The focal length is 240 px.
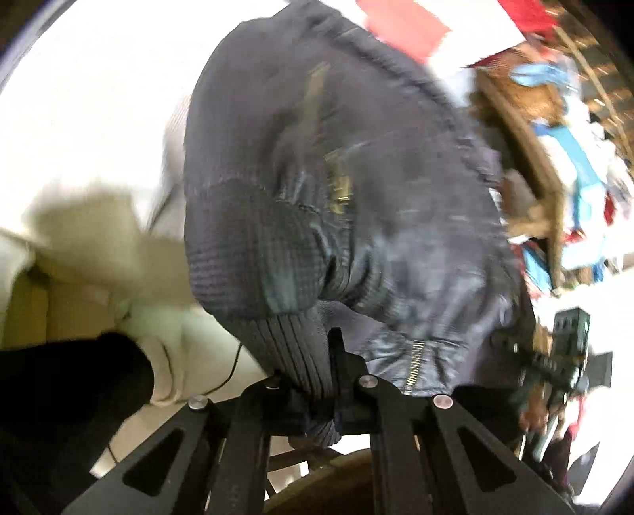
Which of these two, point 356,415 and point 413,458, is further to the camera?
point 356,415

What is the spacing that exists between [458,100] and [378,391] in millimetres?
1478

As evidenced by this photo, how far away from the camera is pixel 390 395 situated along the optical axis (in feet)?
0.214

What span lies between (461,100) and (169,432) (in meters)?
1.532

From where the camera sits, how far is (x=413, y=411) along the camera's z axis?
0.061m

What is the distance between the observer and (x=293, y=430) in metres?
0.062

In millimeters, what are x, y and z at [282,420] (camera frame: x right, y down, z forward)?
(-10, 44, 62)

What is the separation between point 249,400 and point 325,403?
28mm

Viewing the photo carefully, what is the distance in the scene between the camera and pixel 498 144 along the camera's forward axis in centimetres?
85.2

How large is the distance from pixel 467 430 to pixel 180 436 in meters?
0.079

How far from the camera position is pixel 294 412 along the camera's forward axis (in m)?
0.066

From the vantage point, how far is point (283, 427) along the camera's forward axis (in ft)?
0.202

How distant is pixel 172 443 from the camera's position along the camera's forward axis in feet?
0.148

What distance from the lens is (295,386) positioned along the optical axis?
0.076m

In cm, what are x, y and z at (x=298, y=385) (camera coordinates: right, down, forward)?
(-0.6, 3.8, 7.6)
